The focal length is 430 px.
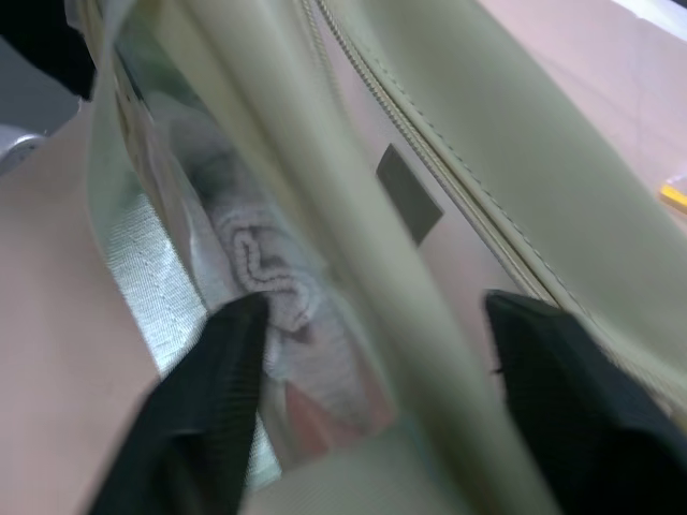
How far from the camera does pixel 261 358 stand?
0.265ft

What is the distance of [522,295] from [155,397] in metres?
0.067

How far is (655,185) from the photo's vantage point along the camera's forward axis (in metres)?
0.325

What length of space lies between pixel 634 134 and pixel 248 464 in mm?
405

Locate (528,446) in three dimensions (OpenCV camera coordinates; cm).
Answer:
(3.1, 3.1, 6.9)

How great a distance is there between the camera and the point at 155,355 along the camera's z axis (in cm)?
16.9

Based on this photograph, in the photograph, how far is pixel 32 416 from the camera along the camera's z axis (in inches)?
5.98

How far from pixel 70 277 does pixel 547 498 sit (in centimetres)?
18.2

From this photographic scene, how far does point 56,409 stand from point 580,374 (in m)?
0.172

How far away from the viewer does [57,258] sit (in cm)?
17.6

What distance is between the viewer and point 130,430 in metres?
0.062

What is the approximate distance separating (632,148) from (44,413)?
0.418 meters

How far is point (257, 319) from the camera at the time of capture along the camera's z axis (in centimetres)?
7.9

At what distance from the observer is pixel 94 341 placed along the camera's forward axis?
167 mm

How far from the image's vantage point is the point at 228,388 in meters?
0.065

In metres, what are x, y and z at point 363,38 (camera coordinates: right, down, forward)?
(0.006, -0.053, 0.102)

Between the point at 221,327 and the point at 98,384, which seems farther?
the point at 98,384

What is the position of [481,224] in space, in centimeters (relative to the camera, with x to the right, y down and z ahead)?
(3.5, -0.8, 10.3)

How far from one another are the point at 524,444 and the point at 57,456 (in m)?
0.157
